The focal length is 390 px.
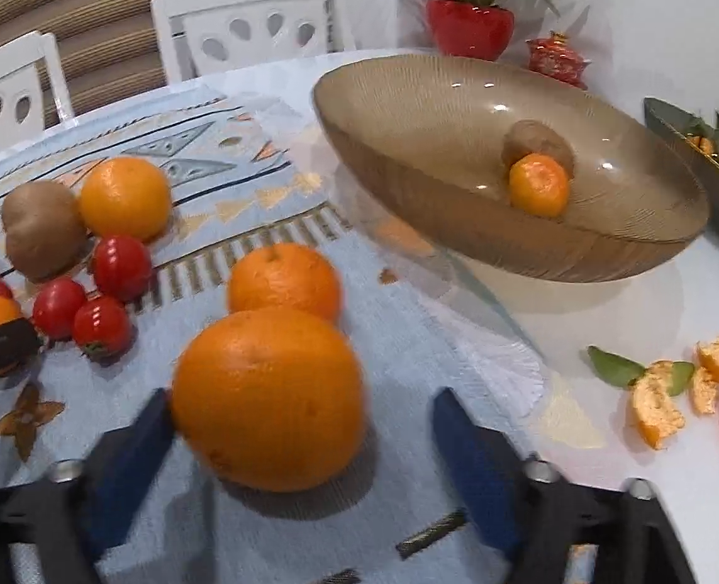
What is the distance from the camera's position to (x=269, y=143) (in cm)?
27.7

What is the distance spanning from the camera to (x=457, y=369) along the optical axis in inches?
5.92

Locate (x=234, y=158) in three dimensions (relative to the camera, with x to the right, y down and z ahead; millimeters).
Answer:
(-90, -99, 263)

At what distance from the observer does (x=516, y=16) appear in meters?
0.564

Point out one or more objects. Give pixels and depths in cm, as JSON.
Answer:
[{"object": "amber bowl", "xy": [402, 128], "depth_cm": 29.1}]

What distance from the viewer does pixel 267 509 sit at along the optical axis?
0.111 m

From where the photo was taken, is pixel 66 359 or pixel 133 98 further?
pixel 133 98

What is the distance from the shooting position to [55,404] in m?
0.127

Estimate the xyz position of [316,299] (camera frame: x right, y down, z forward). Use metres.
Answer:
(-0.015, 0.003, 0.138)

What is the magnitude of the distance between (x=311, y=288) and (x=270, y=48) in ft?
2.163

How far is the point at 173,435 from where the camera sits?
97mm

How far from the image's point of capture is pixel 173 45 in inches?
20.23

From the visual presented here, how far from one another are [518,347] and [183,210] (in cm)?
20.5

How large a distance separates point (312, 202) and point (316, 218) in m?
0.016

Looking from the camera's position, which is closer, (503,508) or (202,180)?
(503,508)

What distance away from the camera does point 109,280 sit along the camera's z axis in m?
0.153

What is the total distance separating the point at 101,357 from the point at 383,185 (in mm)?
144

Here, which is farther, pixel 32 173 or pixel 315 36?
pixel 315 36
